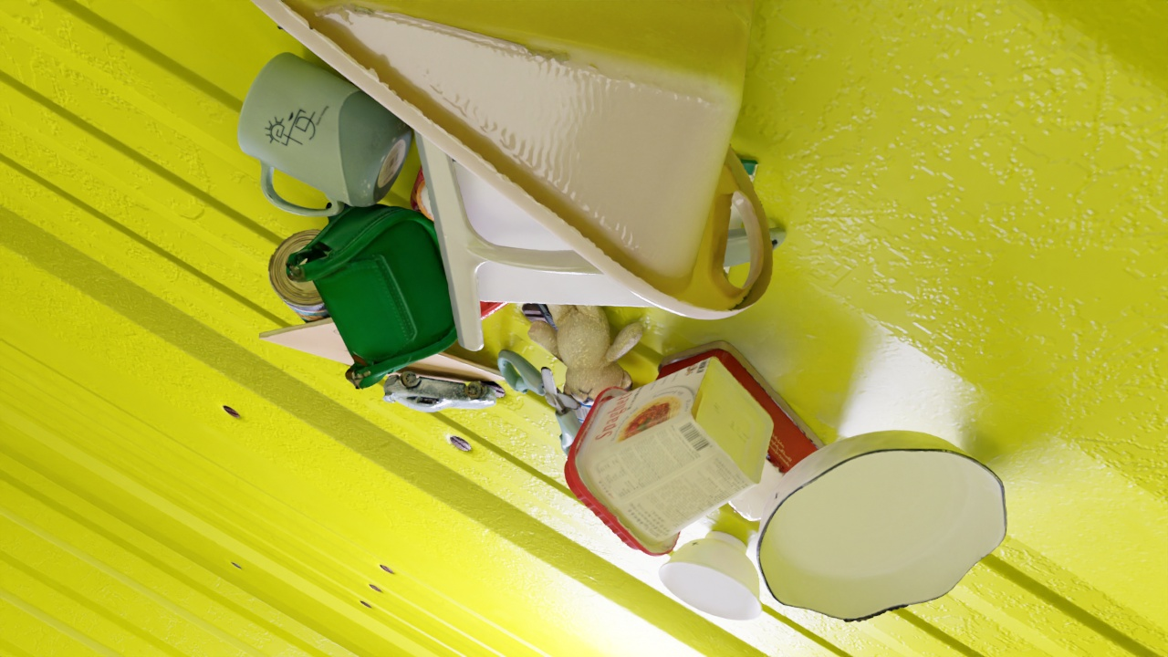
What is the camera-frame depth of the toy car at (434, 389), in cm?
89.8
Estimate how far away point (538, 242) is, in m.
0.594
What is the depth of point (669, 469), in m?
0.579
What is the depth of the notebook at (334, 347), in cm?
85.1
